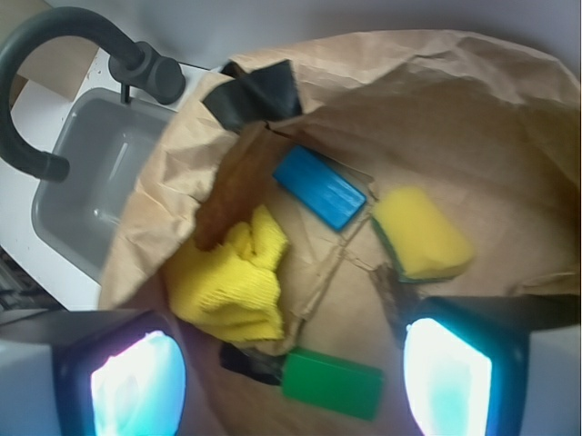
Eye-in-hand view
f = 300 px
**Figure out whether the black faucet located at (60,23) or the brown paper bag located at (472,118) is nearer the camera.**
The brown paper bag

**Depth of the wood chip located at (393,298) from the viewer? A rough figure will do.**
18cm

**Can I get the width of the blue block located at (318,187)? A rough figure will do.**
3cm

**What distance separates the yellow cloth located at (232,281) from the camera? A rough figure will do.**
16cm

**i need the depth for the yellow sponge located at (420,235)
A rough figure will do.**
16cm

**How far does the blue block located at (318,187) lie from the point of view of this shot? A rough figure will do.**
20cm

